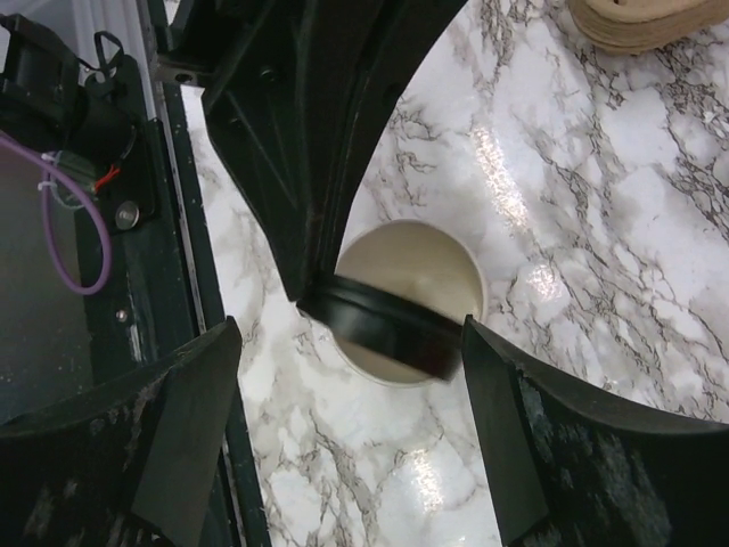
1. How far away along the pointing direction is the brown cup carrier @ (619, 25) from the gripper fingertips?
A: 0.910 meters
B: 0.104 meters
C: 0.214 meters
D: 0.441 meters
C
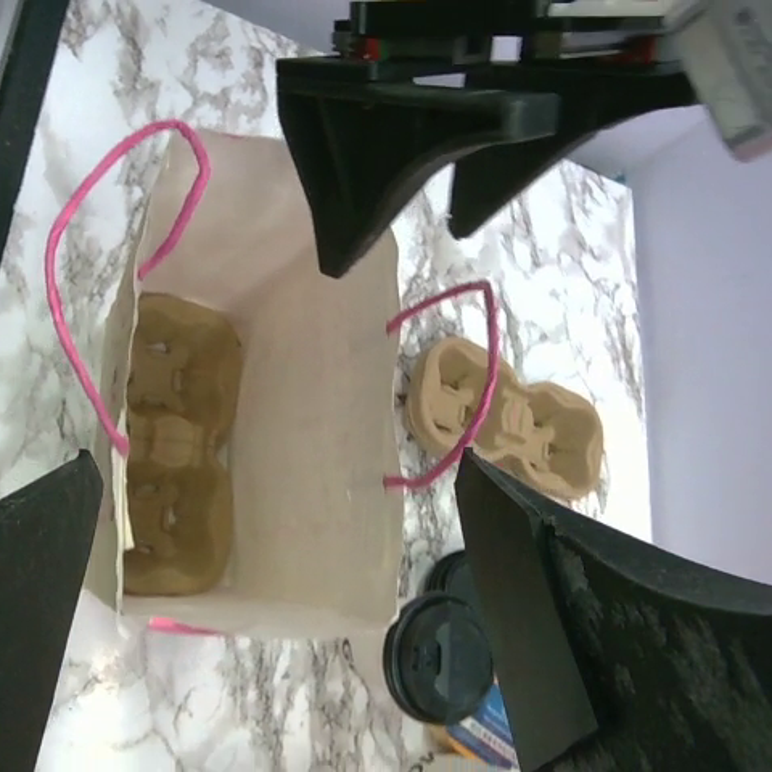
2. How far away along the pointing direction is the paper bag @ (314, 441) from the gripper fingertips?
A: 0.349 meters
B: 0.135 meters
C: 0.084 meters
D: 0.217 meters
B
